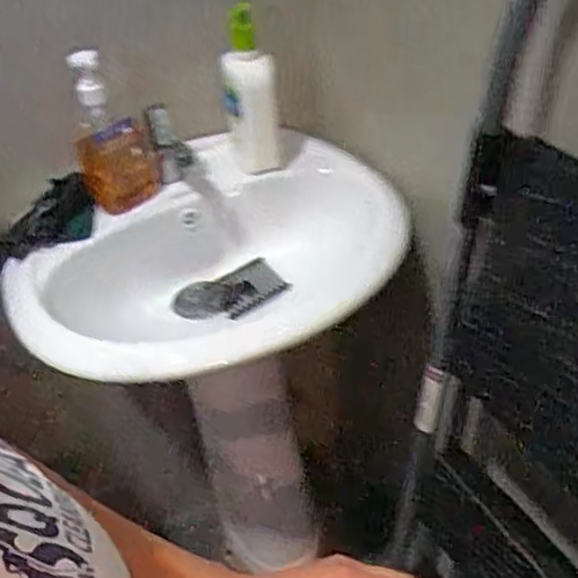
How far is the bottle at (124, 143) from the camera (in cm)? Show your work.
Edge pixels: (71, 51), (141, 204)
Physical size ≈ 20.7 cm
Apparent size = √((141 − 71)² + (204 − 51)²) = 168 px
Focal length ≈ 680 px
Distance from the camera = focal length × physical size ÷ apparent size = 680 × 20.7 ÷ 168 = 83.8 cm
